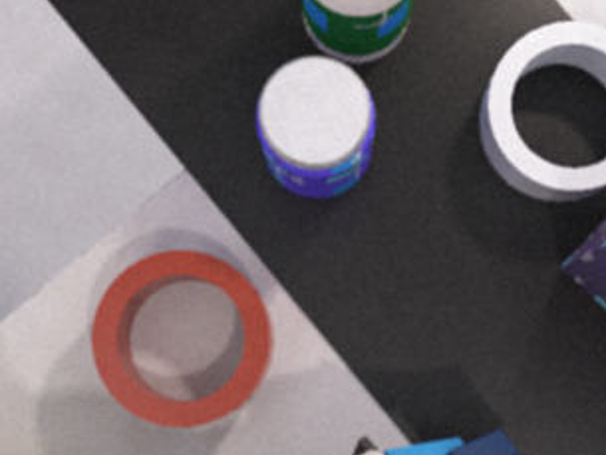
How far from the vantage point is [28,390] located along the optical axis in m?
0.775

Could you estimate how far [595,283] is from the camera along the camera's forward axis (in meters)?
0.733

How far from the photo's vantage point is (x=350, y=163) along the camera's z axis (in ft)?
2.286

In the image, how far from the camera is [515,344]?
0.768 m

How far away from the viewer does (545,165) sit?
28.86 inches

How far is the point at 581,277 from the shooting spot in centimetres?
74.9
